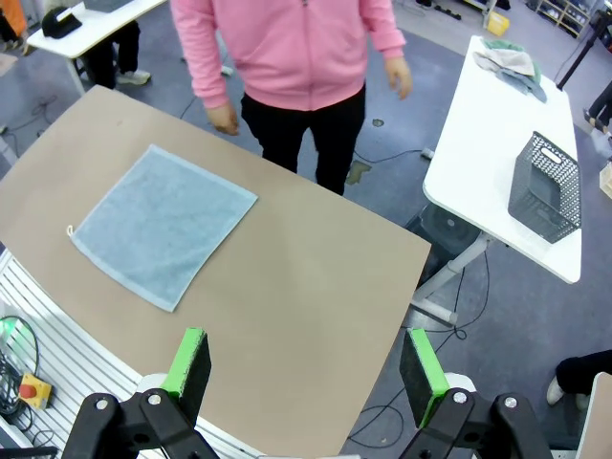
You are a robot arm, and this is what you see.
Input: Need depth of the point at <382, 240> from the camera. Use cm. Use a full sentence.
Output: Looking through the camera, the point at <382, 240> is about 81.0 cm away.
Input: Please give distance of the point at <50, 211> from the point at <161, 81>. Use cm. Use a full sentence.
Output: The direct distance between the point at <50, 211> and the point at <161, 81> works out to 187.9 cm.
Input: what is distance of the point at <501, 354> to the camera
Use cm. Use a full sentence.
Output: The camera sees the point at <501, 354> at a depth of 159.3 cm.
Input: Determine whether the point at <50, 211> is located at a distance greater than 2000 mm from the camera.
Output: no
